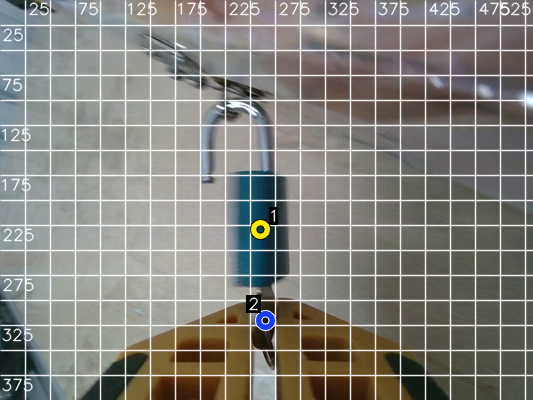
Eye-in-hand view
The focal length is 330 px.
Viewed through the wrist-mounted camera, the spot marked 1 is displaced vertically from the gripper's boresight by 3 cm up.
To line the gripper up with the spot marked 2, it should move 0 cm left and 1 cm up.
